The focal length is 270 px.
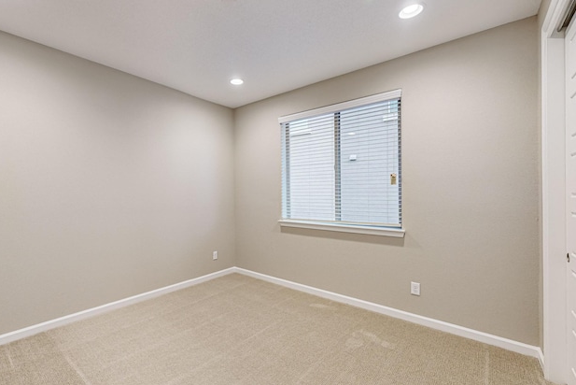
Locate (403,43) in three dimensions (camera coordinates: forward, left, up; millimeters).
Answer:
(2431, -1038, 1338)

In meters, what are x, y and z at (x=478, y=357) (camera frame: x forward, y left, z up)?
(2.06, -1.44, -1.25)

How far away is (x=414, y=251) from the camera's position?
103 inches

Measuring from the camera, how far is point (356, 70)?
9.77ft

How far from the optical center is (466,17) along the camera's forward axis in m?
2.06

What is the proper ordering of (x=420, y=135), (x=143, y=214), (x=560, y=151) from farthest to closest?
1. (x=143, y=214)
2. (x=420, y=135)
3. (x=560, y=151)

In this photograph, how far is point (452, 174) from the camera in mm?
2422

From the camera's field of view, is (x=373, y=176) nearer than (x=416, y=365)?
No

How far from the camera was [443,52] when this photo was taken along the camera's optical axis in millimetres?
2439

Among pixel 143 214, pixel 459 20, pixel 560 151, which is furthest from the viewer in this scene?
pixel 143 214

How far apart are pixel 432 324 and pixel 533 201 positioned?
1.34 metres

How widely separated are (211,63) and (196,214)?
1976mm

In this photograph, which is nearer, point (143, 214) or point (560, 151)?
point (560, 151)

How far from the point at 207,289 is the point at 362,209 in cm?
222

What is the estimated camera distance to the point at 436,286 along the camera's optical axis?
2497mm

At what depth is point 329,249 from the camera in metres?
3.24

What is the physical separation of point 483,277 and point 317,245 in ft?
5.44

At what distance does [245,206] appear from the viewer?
4151 millimetres

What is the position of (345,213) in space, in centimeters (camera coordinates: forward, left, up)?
(319, -68, -25)

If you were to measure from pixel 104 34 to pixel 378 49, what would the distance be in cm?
241

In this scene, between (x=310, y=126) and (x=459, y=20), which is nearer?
(x=459, y=20)

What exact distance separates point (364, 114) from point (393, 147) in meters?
0.50

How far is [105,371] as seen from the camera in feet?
6.26
